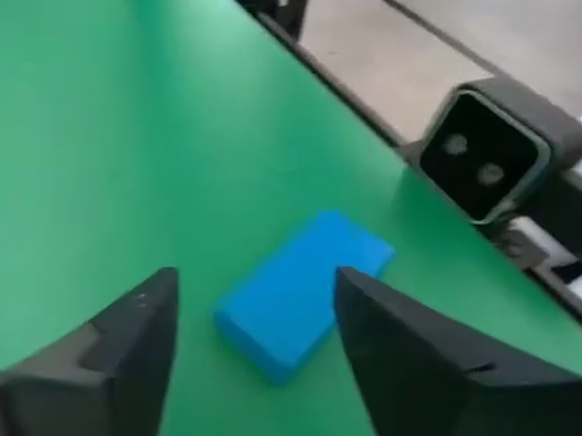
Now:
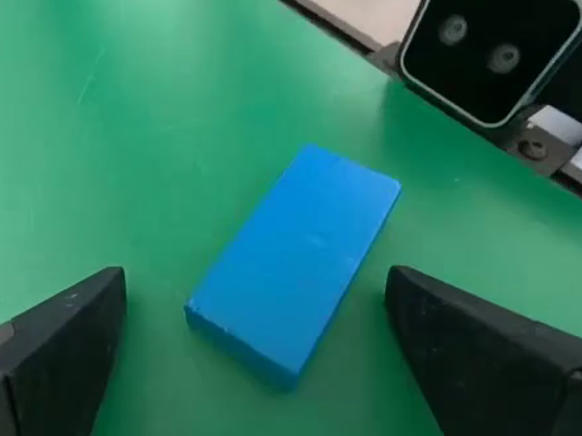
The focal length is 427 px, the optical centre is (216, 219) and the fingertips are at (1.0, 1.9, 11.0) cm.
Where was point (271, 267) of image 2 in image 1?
[282, 292]
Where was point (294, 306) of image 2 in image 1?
[295, 322]
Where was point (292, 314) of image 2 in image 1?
[292, 327]
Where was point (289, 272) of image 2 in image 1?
[295, 298]
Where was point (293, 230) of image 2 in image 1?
[304, 270]
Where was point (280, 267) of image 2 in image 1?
[289, 293]
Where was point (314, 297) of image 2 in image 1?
[310, 319]
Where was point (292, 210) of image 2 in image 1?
[306, 255]
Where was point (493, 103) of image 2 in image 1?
[480, 204]
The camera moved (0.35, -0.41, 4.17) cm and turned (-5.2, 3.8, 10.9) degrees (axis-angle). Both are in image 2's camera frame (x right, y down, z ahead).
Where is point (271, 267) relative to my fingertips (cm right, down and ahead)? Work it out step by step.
Same point in image 1: (282, 292)
Lens distortion: small
With the camera's turn undone = (282, 292) rotated by (5.2, -3.8, -10.9) degrees = (262, 242)
Disparity in y = 242 - 267 = -25 px
Pixels from centre = 242 - 219 = 23 px
Depth = (focal length · move down - pixels from centre · move ahead) / disparity = (427 · (-0.41) - 23 · 4.17) / (-25) = (-175.07 - 95.91) / (-25) = -270.98 / (-25) = 10.8 cm
Right of the camera = (x - centre x) · depth / focal length = (271 - 216) · 10.8 / 427 = 1.4 cm
Down from the camera = (y - centre y) · depth / focal length = (267 - 219) · 10.8 / 427 = 1.2 cm
Offset = (right, down, depth) - fingertips = (1.4, 1.2, 10.8) - (1.0, 1.9, 11.0) = (0.4, -0.7, -0.2) cm
Would the fingertips close on that exact spot? yes
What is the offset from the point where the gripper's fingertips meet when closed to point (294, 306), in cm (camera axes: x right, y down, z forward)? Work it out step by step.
Same point in image 1: (295, 322)
Lens distortion: small
With the camera's turn undone = (295, 322) rotated by (5.2, -3.8, -10.9) degrees = (279, 267)
Disparity in y = 267 - 306 = -39 px
Pixels from centre = 267 - 219 = 48 px
Depth = (focal length · move down - pixels from centre · move ahead) / disparity = (427 · (-0.41) - 48 · 4.17) / (-39) = (-175.07 - 200.16) / (-39) = -375.23 / (-39) = 9.6 cm
Right of the camera = (x - centre x) · depth / focal length = (294 - 216) · 9.6 / 427 = 1.8 cm
Down from the camera = (y - centre y) · depth / focal length = (306 - 219) · 9.6 / 427 = 2.0 cm
Offset = (right, down, depth) - fingertips = (1.8, 2.0, 9.6) - (1.0, 1.9, 11.0) = (0.8, 0.1, -1.4) cm
Would the fingertips close on that exact spot? yes
